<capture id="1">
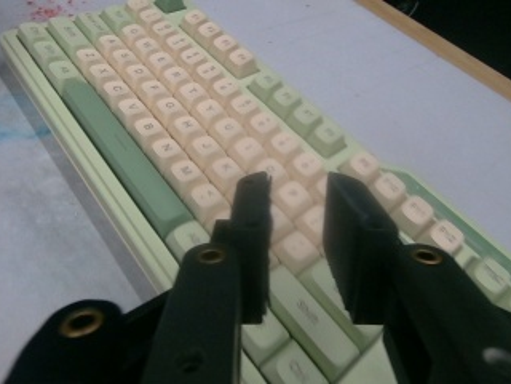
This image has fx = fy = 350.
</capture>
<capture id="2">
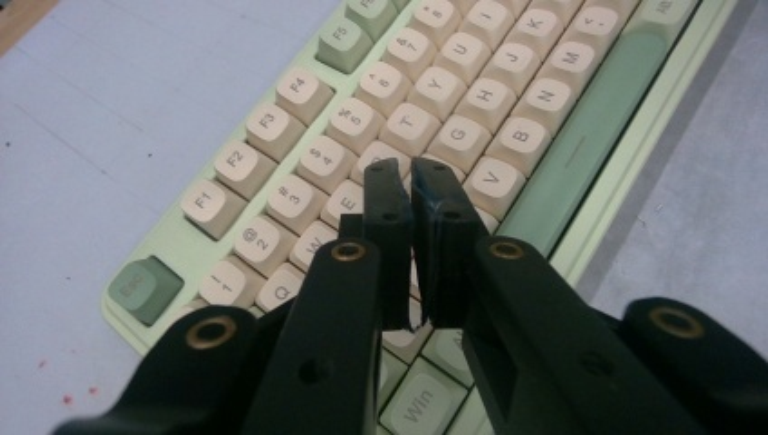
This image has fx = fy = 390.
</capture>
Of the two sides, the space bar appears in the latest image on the right.
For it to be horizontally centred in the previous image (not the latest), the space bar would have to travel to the right.
